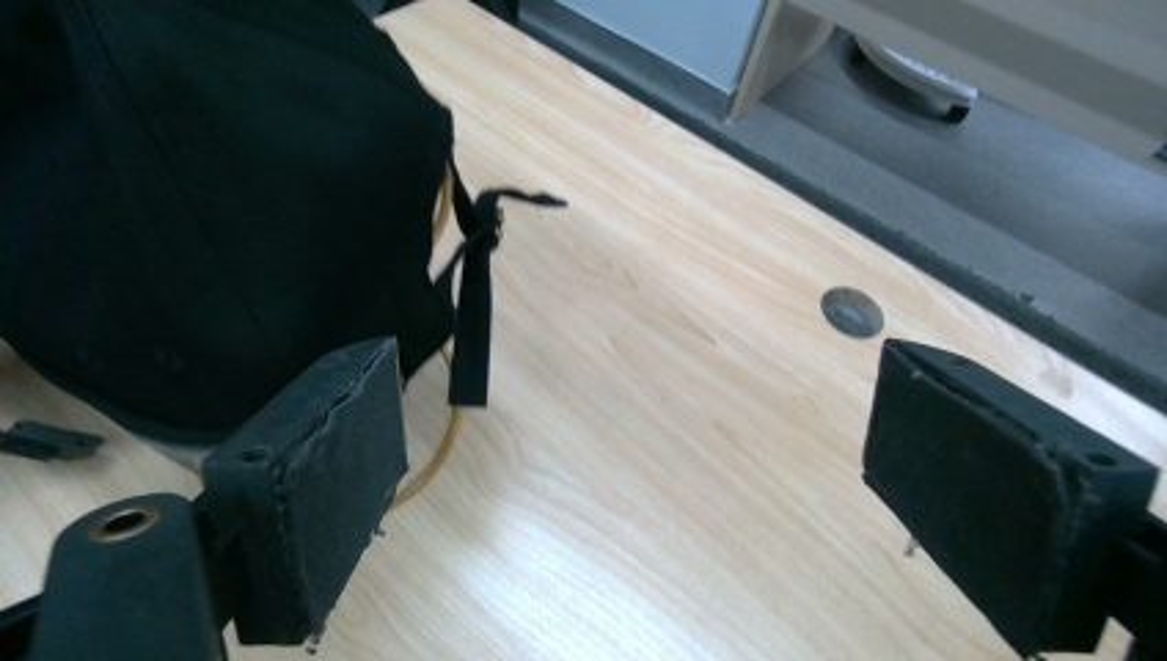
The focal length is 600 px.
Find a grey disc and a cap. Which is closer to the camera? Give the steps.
Grey disc: pixel (851, 312), depth ≈ 46.0 cm
Cap: pixel (207, 194), depth ≈ 15.7 cm
Comparison: 15.7 < 46.0
Closer to the camera: cap
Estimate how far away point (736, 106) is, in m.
1.591
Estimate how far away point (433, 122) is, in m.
0.201
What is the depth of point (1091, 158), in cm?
170.7
